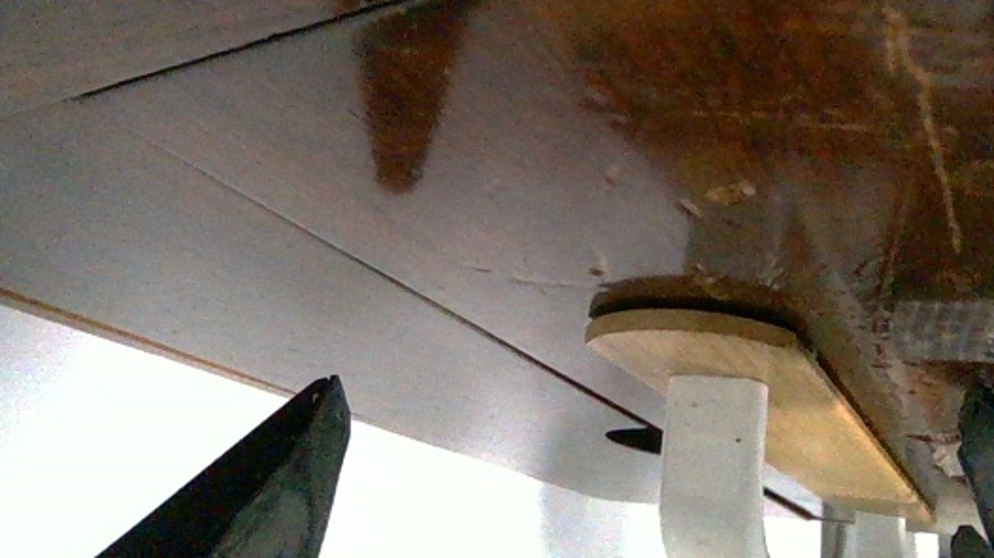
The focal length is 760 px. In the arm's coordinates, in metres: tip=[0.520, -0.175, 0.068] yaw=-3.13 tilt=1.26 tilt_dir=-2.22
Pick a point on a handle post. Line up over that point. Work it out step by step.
Handle post: pixel (715, 491)
Spot straight below the gripper: (634, 386)
Gap right in the picture ≈ 0.010 m
Gap up in the picture ≈ -0.014 m
Picture right, in the arm's axes = (cos(yaw), sin(yaw)) = (cos(-3.13), sin(-3.13)) = (-1.000, -0.012)
Picture up, in the arm's axes = (-sin(yaw), cos(yaw)) = (0.012, -1.000)
Move = gap right * picture right + gap up * picture up = 0.010 * (-1.000, -0.012) + (-0.014) * (0.012, -1.000) = (-0.010, 0.014) m
Target = tip + move = (0.520, -0.175) + (-0.010, 0.014) = (0.510, -0.161) m
Length of the move = sqrt((-0.010)^2 + 0.014^2) = 0.017 m
Lined up before the move (within 0.02 m)? 0.017 < 0.02, so yes
